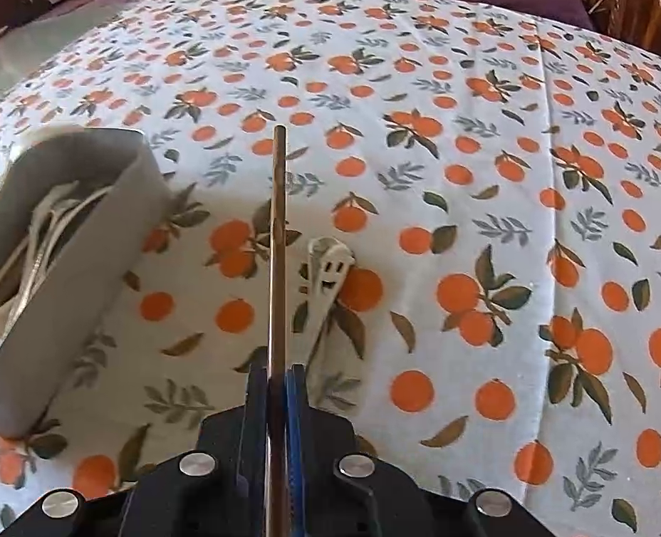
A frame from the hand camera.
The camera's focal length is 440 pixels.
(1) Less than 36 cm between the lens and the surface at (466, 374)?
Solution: Yep.
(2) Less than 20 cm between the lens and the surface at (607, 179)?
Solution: Nope.
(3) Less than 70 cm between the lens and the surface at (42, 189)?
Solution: Yep.
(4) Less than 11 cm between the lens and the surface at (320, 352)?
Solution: Nope.
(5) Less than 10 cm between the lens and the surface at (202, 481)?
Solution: Yep.
